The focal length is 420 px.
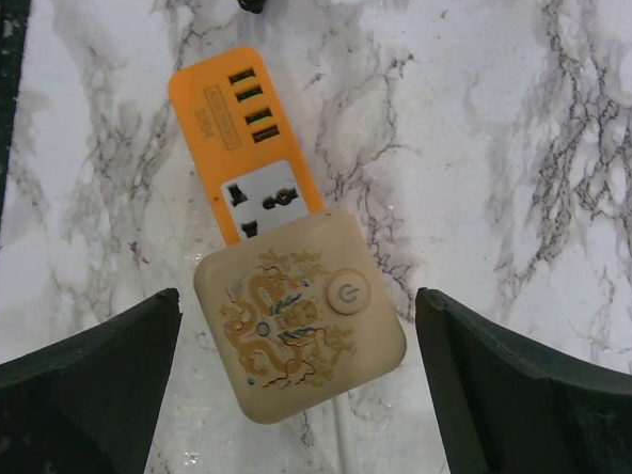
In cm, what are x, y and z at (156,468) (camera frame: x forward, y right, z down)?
(21.0, -8.1, 11.8)

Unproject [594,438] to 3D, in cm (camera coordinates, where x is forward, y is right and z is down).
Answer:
(5.5, 3.7, 2.7)

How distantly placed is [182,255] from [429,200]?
13.6 cm

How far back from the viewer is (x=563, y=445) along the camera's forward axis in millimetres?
61

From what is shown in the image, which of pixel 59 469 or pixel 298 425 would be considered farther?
pixel 298 425

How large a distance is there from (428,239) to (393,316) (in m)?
0.102

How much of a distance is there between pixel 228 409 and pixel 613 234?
225mm

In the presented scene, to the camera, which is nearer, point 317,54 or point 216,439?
point 216,439

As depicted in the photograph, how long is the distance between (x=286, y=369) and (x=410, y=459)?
4.90 inches

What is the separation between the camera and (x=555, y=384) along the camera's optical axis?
0.199 ft

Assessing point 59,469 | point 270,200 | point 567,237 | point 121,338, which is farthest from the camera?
point 567,237

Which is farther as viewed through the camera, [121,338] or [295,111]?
[295,111]

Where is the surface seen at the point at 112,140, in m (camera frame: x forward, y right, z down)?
(0.231, -0.113, -0.053)

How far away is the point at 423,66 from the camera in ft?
0.773

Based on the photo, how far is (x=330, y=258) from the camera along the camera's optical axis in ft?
0.432

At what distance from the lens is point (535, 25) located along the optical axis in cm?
23.9

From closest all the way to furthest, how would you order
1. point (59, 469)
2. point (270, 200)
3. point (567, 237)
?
point (59, 469) → point (270, 200) → point (567, 237)

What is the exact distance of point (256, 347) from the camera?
5.02 inches

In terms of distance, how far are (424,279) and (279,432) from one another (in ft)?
0.358

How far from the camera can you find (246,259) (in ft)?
0.431

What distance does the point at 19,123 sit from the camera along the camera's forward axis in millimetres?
232

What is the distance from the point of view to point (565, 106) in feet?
0.765

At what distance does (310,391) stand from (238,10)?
215mm
